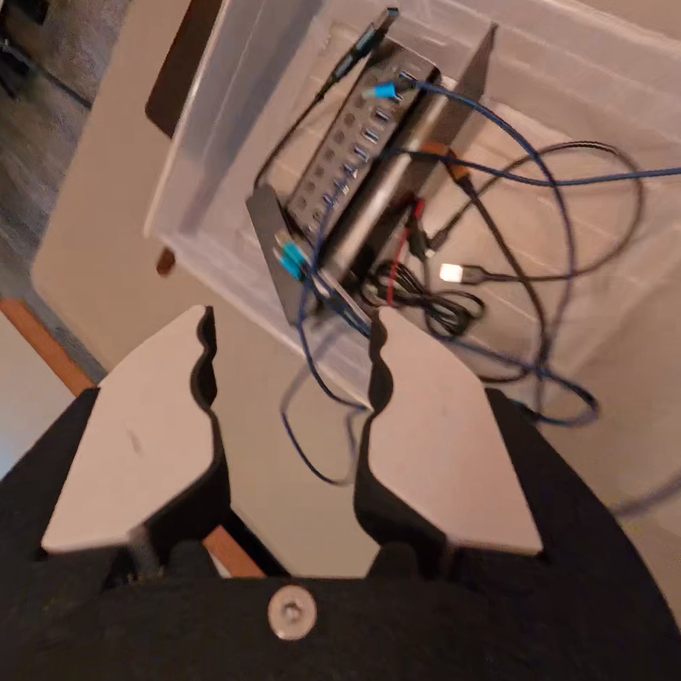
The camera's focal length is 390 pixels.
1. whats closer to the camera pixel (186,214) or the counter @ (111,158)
pixel (186,214)
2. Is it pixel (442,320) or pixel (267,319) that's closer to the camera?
pixel (267,319)
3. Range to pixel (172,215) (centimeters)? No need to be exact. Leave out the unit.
29
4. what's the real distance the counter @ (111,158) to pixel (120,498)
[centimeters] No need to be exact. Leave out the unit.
45
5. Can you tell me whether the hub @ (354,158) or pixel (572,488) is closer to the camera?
pixel (572,488)
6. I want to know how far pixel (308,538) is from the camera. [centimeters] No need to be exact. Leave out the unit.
41
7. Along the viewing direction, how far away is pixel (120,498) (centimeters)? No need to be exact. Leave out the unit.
6
